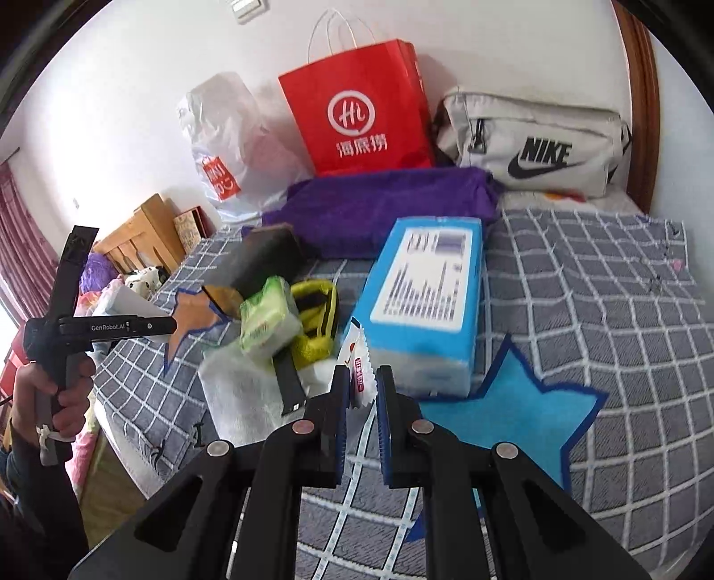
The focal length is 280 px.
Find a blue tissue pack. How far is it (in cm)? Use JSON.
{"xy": [417, 304], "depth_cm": 19.1}
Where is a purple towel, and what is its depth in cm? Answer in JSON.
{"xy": [346, 216], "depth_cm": 42.7}
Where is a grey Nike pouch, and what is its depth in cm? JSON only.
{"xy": [531, 146], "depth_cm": 31.7}
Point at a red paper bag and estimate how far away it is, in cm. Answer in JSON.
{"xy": [360, 109], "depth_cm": 38.3}
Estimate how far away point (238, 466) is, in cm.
6.1
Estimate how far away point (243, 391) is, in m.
0.211
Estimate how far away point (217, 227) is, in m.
0.861
